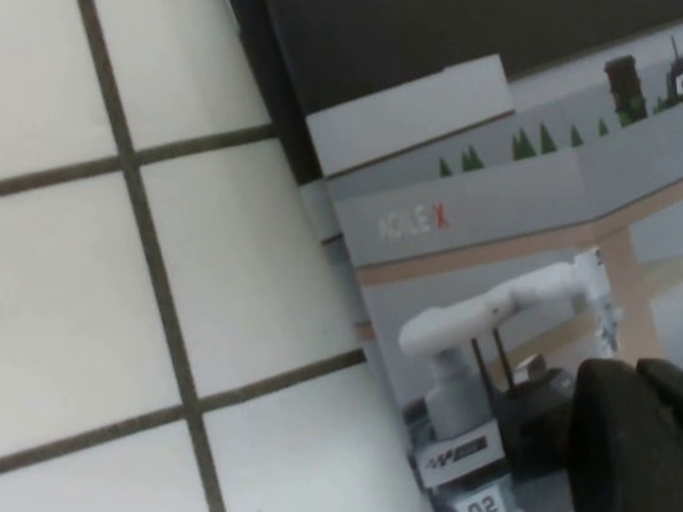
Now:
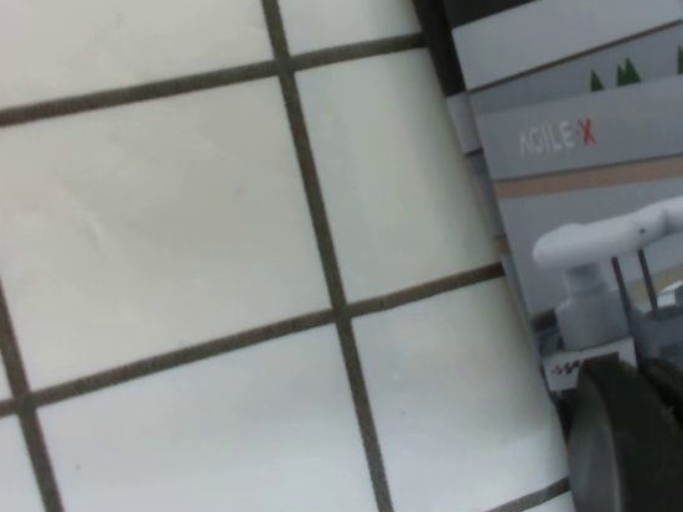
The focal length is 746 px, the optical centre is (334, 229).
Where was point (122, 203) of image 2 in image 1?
out of view
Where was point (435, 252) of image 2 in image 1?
[292, 341]
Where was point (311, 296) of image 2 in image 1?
[160, 393]
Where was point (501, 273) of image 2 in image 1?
[362, 360]
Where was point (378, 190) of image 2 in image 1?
[230, 281]
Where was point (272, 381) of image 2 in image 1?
[117, 482]
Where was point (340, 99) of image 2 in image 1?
[188, 192]
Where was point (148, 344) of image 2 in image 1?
out of view
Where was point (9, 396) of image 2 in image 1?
out of view
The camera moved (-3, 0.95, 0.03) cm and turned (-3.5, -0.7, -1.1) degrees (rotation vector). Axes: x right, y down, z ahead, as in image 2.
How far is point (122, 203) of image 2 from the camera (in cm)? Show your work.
Match in image 1: out of view, so can't triangulate
Depth by eye ≈ 14.7 cm
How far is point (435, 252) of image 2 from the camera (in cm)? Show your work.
Match in image 1: (292, 341)
Lens distortion: small
Without the rotation = (292, 341) rotated by (3.5, 0.7, 1.1) degrees = (300, 294)
Disparity in x = 300 - 435 = -135 px
Pixels from centre = 300 - 334 = -34 px
Depth = (focal length · move right - pixels from centre · move ahead) / disparity = (746 · (-3) - (-34) · 0.03) / (-135) = (-2238 - (-1.02)) / (-135) = -2236.98 / (-135) = 16.6 cm
